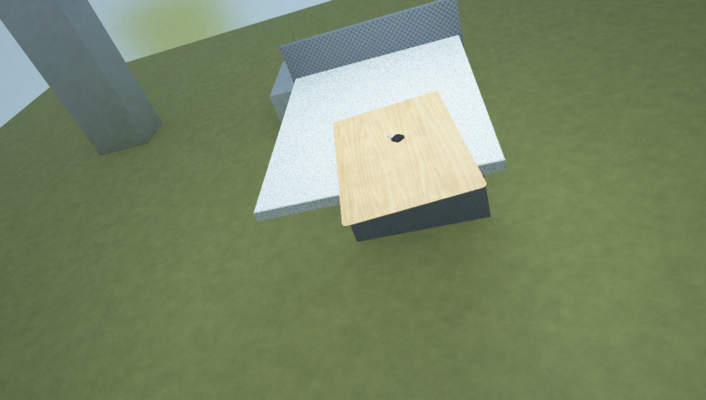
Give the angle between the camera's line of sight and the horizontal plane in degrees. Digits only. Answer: 36
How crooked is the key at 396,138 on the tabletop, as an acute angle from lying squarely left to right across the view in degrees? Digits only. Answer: 43
